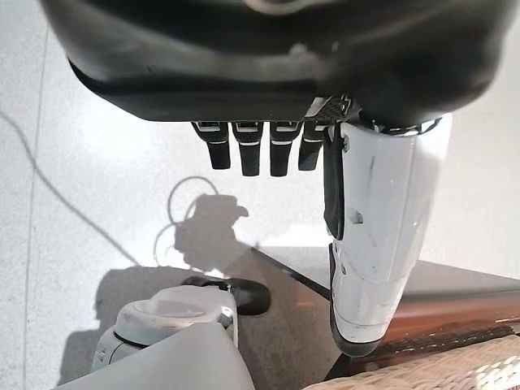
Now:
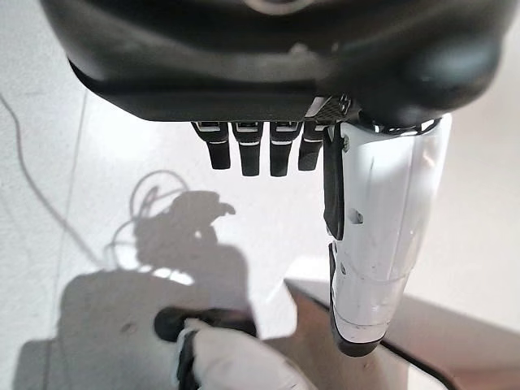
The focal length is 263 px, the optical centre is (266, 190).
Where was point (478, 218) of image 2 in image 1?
[450, 167]
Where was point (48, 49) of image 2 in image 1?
[7, 55]
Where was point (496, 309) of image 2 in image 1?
[472, 255]
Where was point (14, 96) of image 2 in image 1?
out of view
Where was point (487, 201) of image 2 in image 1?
[459, 150]
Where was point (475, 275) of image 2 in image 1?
[448, 223]
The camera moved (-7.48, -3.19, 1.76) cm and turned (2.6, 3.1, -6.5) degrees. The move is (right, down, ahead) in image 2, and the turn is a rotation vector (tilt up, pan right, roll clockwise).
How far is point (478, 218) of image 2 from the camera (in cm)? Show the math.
Same point in image 1: (450, 167)
Lens distortion: small
With the camera's turn undone = (450, 167) rotated by (-2.6, -3.1, 6.5) degrees = (430, 199)
Disparity in x = 430 - 478 = -48 px
Pixels from centre = 430 - 266 = 164 px
Depth = (focal length × move right - pixels from centre × move ahead) / disparity = (263 × (-7.48) - 164 × 1.76) / (-48) = (-1967.24 - 288.64) / (-48) = -2255.88 / (-48) = 47.0 cm
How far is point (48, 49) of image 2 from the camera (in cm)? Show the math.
Same point in image 1: (7, 55)
Lens distortion: small
With the camera's turn undone = (7, 55) rotated by (-2.6, -3.1, 6.5) degrees = (2, 33)
Disparity in x = 2 - 48 = -46 px
Pixels from centre = 2 - 266 = -264 px
Depth = (focal length × move right - pixels from centre × move ahead) / disparity = (263 × (-7.48) - (-264) × 1.76) / (-46) = (-1967.24 - (-464.64)) / (-46) = -1502.6 / (-46) = 32.7 cm
